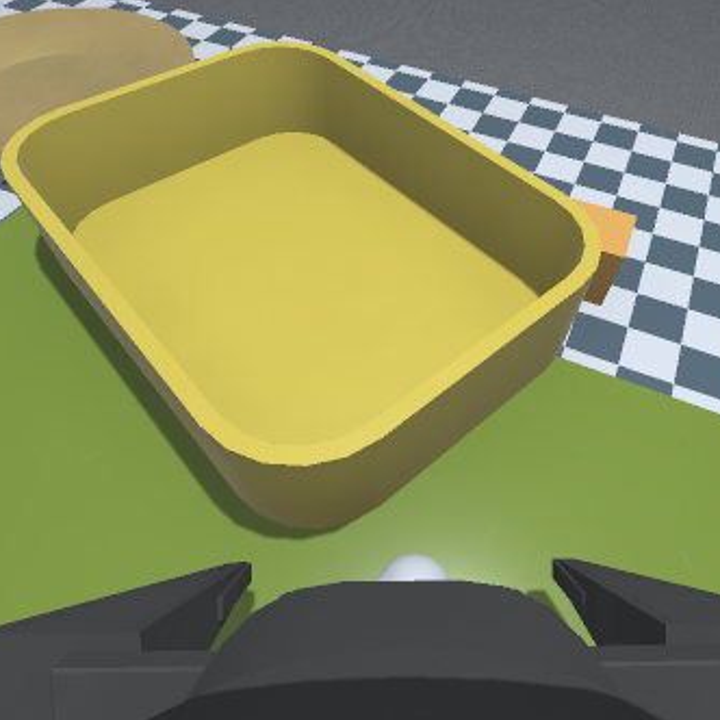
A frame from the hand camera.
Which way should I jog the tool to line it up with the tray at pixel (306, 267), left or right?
left
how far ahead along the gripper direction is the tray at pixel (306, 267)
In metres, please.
0.093 m
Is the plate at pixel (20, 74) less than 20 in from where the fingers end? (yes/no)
yes
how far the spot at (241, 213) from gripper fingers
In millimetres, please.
191 mm
